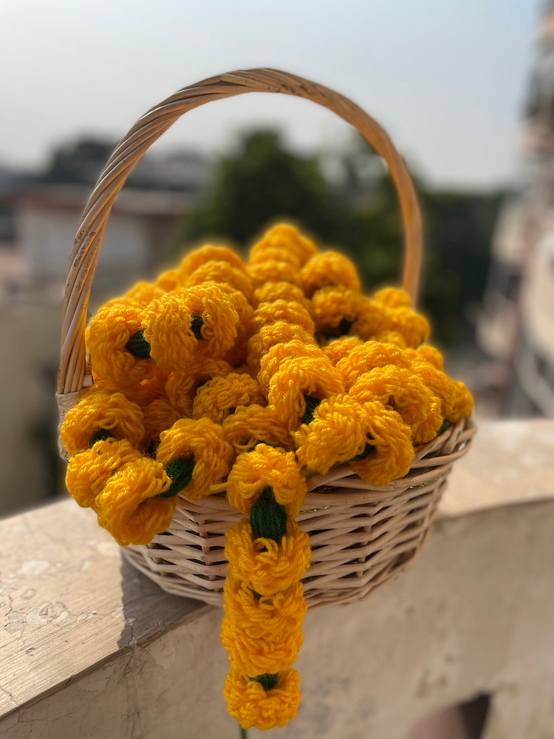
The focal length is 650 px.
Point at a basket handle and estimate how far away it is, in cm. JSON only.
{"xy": [152, 134], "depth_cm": 35.8}
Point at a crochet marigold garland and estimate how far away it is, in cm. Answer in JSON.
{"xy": [252, 423], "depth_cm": 33.0}
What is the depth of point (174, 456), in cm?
31.5
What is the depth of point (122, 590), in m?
0.416
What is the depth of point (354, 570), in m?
0.362
